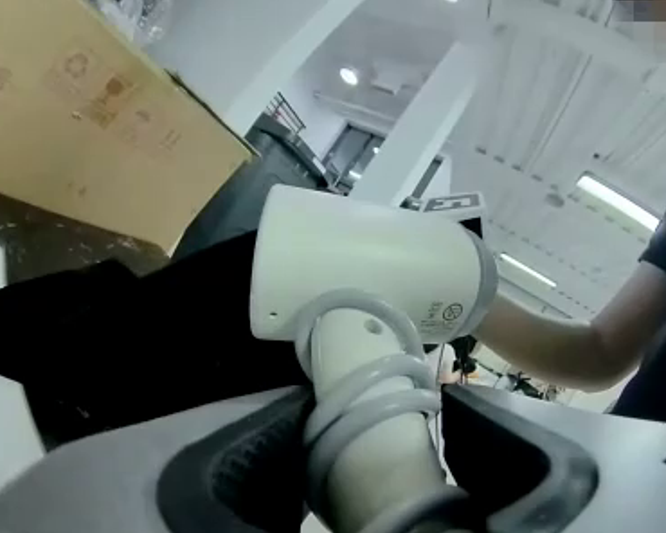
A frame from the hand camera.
Q1. Which is closer to the camera if you compare the spot at pixel (252, 44) and the spot at pixel (150, 157)?
A1. The spot at pixel (150, 157).

Q2. Estimate the camera's range to the hair dryer located at (368, 280). (Unit: cm)
A2. 11.6 centimetres.

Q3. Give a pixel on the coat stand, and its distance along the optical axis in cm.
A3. I can't answer that: there isn't a coat stand in the photo.

